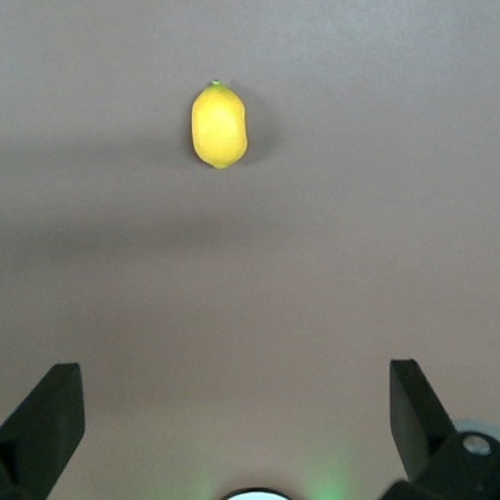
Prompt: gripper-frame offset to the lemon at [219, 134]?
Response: left: 3.9cm, up: 6.0cm, forward: 38.1cm

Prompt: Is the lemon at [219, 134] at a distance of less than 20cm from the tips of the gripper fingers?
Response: no

